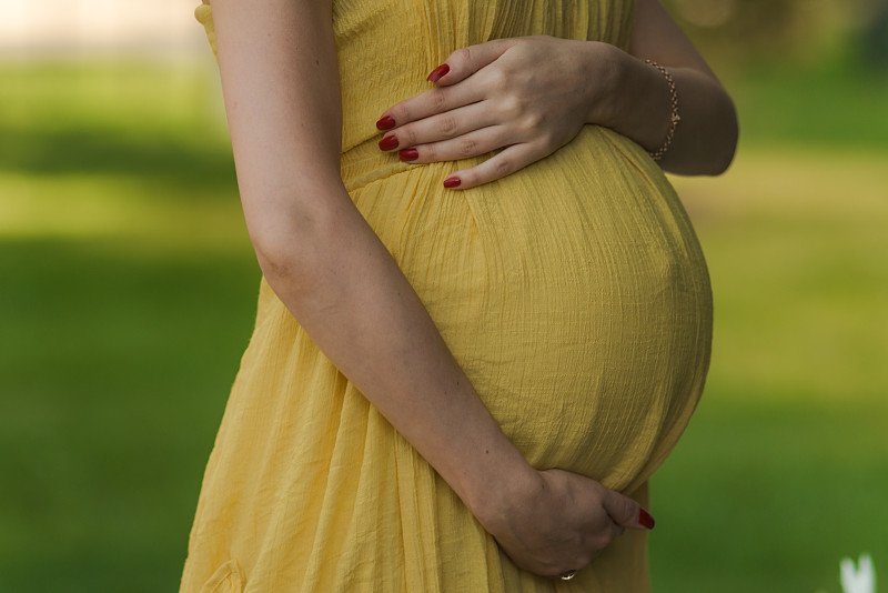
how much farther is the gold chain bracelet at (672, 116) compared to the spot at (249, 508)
My estimate is 15.6 cm.
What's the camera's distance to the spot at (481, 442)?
It's 92.9 cm away.
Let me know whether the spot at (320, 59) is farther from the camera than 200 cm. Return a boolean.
False
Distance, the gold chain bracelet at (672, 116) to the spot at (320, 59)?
Just about 31.7 cm.
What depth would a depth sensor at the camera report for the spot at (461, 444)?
That's 92.4 cm.
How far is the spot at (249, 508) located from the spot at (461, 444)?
I'd say 14.8 cm.
